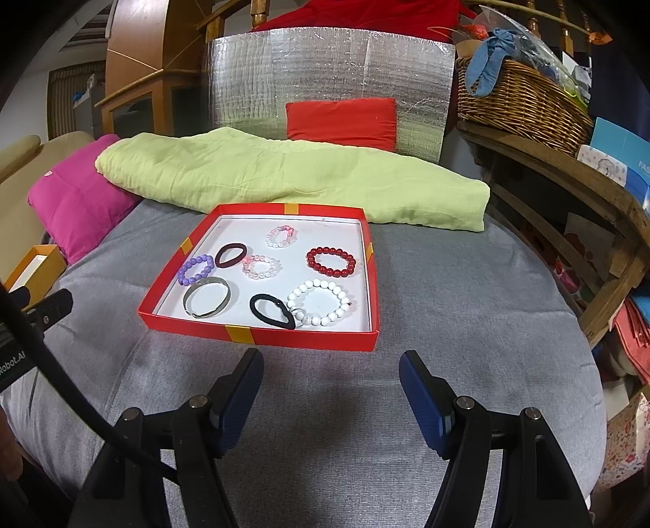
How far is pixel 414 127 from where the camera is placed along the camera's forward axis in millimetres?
782

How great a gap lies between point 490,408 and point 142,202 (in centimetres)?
74.1

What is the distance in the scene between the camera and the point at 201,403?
0.071m

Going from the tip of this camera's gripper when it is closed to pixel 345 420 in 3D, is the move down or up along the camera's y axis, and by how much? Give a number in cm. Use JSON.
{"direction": "down", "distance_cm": 7.4}

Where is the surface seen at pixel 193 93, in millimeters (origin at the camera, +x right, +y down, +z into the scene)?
(-581, -825, 710)

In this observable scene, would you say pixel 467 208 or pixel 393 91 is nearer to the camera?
pixel 467 208

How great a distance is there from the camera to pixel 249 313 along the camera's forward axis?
26.3cm

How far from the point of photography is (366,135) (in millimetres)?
760

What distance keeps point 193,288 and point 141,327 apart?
0.284 ft

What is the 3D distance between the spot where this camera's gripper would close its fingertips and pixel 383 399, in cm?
10.4

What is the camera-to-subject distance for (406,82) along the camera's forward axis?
26.33 inches

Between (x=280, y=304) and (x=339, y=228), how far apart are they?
0.631ft

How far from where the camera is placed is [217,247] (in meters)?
0.355

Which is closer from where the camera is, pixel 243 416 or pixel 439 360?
pixel 243 416

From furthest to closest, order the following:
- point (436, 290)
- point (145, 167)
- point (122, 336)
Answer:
point (145, 167), point (436, 290), point (122, 336)

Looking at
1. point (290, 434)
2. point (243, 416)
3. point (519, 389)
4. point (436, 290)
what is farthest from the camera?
point (436, 290)

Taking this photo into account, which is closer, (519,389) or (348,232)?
(519,389)

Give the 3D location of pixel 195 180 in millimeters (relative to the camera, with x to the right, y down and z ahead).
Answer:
(-254, -200, 393)

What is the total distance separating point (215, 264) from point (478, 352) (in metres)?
0.355

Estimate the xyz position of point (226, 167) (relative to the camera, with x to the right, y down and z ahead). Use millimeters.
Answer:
(-198, -227, 411)

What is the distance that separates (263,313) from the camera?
0.858ft

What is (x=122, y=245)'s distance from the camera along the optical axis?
356 millimetres

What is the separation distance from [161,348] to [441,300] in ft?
1.112

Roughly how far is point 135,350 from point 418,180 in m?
0.521

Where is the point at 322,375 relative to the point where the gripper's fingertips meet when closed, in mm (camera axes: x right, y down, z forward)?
(-7, 44, 85)

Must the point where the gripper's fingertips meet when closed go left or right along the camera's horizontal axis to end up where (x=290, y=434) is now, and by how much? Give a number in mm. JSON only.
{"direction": "left", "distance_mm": 32}

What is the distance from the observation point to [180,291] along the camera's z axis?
28.2 centimetres
